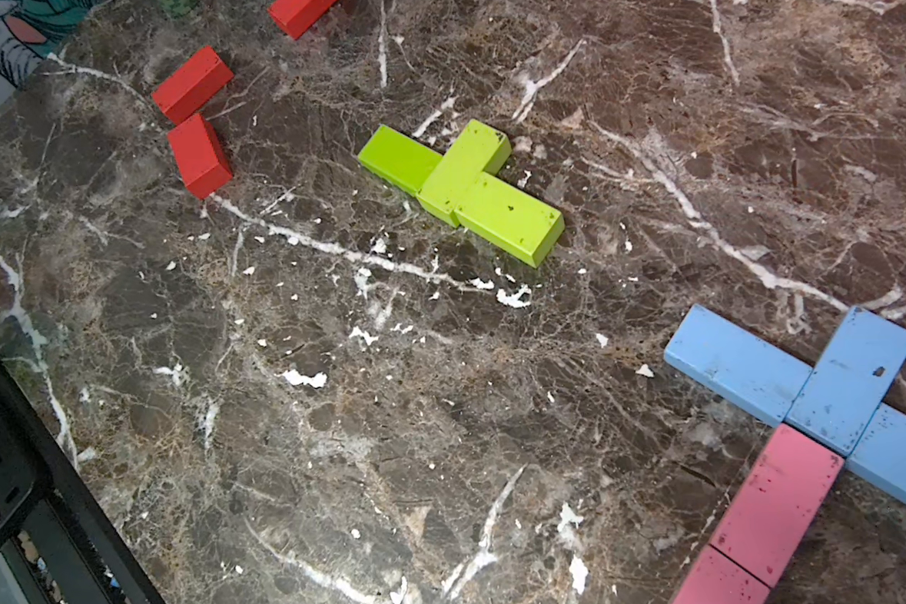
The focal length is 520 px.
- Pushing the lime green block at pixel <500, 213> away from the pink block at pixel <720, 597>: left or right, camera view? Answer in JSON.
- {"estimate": "left"}
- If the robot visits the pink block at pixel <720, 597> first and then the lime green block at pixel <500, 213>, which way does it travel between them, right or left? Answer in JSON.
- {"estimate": "left"}
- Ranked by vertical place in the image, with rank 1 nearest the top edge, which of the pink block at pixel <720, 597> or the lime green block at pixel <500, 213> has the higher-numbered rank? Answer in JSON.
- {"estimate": "the pink block"}
